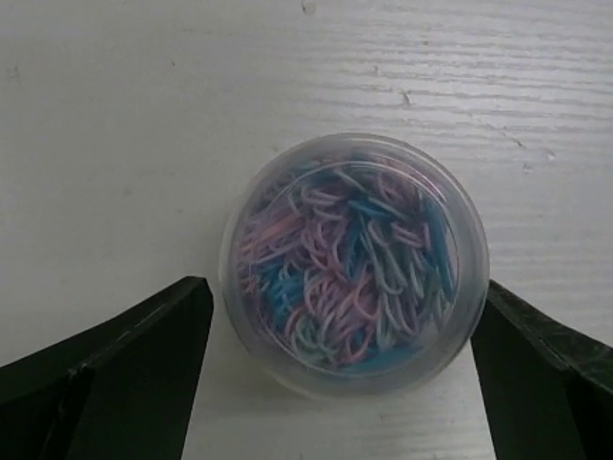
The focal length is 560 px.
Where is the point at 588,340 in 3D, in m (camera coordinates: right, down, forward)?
(0.050, 0.020, 0.093)

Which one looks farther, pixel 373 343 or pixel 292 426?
pixel 292 426

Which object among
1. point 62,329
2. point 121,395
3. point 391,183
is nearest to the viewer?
point 121,395

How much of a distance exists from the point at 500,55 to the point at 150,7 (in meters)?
0.110

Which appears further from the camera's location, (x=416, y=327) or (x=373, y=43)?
(x=373, y=43)

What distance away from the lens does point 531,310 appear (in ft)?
0.365

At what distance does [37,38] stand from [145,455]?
0.127 m

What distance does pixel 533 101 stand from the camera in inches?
6.79

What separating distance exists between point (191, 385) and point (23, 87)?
10.3 centimetres

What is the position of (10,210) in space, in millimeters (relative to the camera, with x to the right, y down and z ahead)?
(-87, -6, 171)

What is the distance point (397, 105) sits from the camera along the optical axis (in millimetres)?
172

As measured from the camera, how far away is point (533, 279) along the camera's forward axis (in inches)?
6.78

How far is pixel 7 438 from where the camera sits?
2.72 inches

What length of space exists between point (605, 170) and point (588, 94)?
0.026 metres

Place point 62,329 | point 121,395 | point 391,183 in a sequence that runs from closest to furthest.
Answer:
point 121,395 → point 391,183 → point 62,329

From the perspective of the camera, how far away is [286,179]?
12.7 centimetres

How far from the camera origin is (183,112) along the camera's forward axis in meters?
0.171

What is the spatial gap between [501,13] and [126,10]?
117mm

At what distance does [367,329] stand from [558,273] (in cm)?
8.3

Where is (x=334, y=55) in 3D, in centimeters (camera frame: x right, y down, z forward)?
(0.9, -5.4, 17.2)

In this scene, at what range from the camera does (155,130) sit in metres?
0.171

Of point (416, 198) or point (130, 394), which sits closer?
point (130, 394)

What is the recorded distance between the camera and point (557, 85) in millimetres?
173
